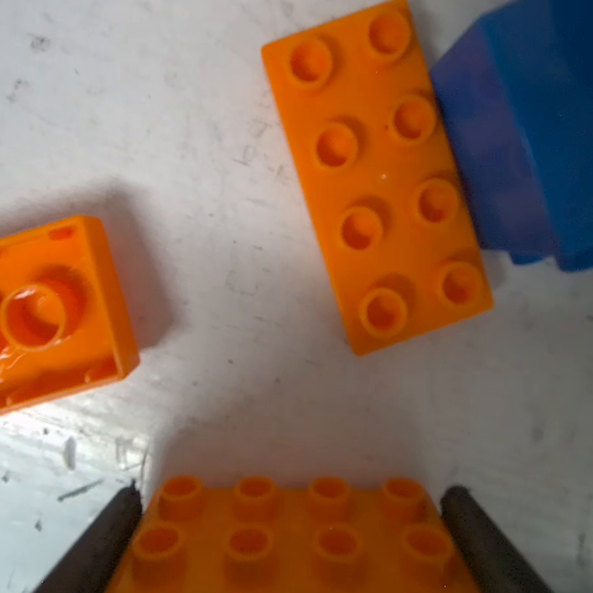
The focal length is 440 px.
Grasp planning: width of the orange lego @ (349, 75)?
About 3.1 cm across.

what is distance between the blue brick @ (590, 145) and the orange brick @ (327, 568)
The distance is about 7.8 cm.

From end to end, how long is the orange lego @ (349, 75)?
Estimated 6.2 cm.

